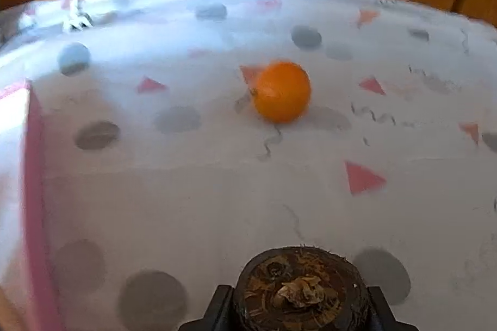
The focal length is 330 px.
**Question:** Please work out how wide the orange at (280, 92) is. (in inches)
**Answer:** 1.5 in, roughly.

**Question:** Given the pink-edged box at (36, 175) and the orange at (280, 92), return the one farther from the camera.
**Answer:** The orange, by depth.

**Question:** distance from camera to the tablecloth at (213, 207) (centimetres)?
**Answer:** It's about 16.2 cm away.

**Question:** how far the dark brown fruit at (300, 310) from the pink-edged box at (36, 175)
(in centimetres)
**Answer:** Approximately 15.8 cm.

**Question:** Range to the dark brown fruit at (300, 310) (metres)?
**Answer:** 0.097 m from the camera.

